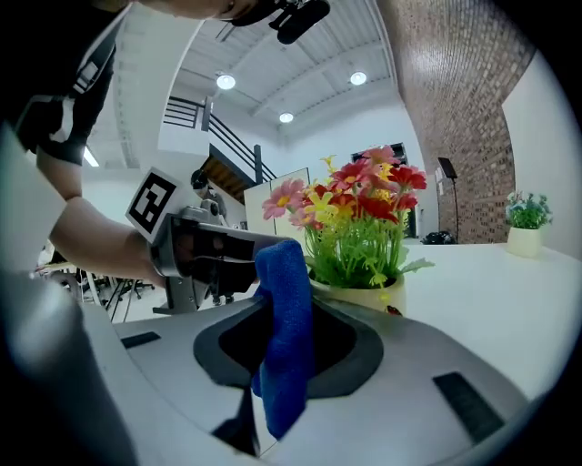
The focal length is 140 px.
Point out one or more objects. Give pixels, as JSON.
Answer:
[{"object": "small plant pot", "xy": [526, 239]}]

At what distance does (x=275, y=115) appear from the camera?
16.847 feet

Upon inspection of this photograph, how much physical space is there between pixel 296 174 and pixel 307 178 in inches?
10.47

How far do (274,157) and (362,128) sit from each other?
3.747 m

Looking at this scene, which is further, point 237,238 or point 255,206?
point 255,206

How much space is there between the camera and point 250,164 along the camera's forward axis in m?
3.709

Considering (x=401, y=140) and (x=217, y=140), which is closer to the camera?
(x=217, y=140)

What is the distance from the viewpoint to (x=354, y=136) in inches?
169.96

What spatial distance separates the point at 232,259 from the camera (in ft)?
0.410

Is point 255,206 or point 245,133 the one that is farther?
point 245,133

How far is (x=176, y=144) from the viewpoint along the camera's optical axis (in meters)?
1.962

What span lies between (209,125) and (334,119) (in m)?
4.620

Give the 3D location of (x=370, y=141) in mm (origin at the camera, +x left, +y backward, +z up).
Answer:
(-2803, -4036, 3155)

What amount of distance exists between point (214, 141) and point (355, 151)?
15.122 feet

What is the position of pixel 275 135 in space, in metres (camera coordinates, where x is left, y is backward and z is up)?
(0.799, -5.699, 4.440)

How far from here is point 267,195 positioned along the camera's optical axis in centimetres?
287.2

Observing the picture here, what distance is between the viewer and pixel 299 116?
17.583ft

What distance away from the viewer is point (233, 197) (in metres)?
4.486
